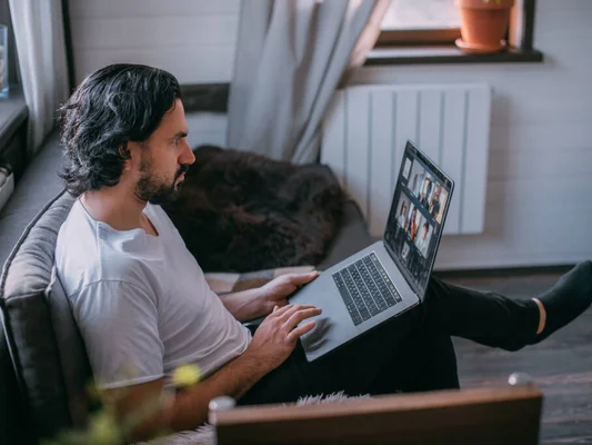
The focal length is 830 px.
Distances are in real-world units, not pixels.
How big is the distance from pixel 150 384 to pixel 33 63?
1.42 meters

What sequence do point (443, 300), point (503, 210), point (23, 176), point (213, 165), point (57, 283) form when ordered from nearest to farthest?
point (57, 283) → point (443, 300) → point (23, 176) → point (213, 165) → point (503, 210)

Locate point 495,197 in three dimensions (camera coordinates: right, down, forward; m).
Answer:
(0.77, -0.10, 3.17)

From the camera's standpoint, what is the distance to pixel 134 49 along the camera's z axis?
297cm

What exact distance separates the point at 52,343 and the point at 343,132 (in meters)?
1.81

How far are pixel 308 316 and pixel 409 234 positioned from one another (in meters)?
0.30

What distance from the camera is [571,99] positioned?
10.1 ft

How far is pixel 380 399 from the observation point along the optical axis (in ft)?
2.59

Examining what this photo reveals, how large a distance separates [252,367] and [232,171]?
3.83 feet

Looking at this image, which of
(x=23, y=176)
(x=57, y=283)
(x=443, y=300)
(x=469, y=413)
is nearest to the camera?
(x=469, y=413)

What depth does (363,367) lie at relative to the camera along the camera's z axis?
162 cm

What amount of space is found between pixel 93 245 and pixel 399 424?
2.53 ft

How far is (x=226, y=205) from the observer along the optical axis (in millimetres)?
2513

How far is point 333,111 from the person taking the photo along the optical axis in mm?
2930

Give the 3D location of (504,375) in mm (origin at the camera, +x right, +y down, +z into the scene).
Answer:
(627, 459, 2478)

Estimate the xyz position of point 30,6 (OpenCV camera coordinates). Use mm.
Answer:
(-774, -630, 2423)

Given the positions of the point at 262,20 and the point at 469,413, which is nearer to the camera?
the point at 469,413

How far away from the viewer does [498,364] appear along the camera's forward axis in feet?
8.42

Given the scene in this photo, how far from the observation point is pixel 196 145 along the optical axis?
120 inches

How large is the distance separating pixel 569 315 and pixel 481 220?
1.06 meters

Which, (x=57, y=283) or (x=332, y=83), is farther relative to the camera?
(x=332, y=83)

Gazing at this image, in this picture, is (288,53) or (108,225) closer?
(108,225)

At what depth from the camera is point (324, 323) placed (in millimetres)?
1671
